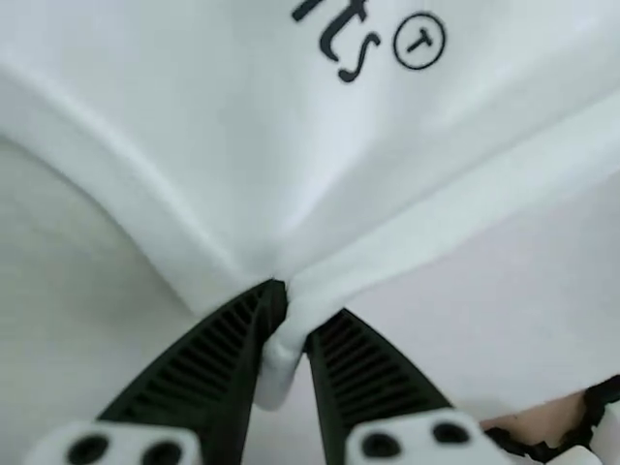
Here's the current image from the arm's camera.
does the spot at x=418, y=236 exceed 0.11 m in distance from the camera
yep
does the spot at x=489, y=103 exceed 0.07 m in distance from the camera
yep
does the spot at x=207, y=363 exceed 0.073 m in distance from the camera
yep
